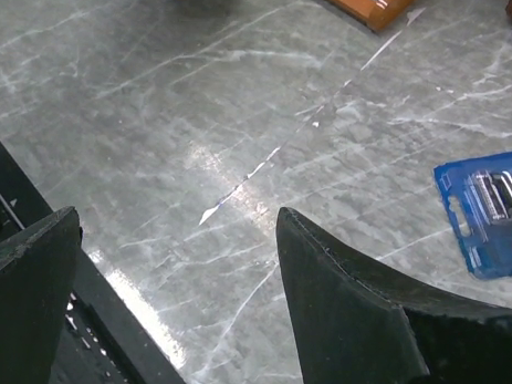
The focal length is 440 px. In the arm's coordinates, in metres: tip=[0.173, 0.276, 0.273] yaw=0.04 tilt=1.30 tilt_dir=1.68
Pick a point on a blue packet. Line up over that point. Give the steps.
Blue packet: at (489, 194)
Going straight down, the gripper lands at: (257, 304)
Error right in the picture ≈ 0.202 m
Error up in the picture ≈ 0.084 m
Picture right, in the arm's axes = (cos(yaw), sin(yaw)) = (cos(0.04), sin(0.04)) = (0.999, 0.040)
Picture up, in the arm's axes = (-sin(yaw), cos(yaw)) = (-0.040, 0.999)
Move = error right · picture right + error up · picture up = 0.202 · (0.999, 0.040) + 0.084 · (-0.040, 0.999) = (0.198, 0.092) m
Target = tip + move = (0.173, 0.276) + (0.198, 0.092) = (0.371, 0.368) m
Distance to move = √(0.198² + 0.092²) = 0.218 m
Lined up to begin with (within 0.02 m)? 0.218 ≥ 0.02, so no
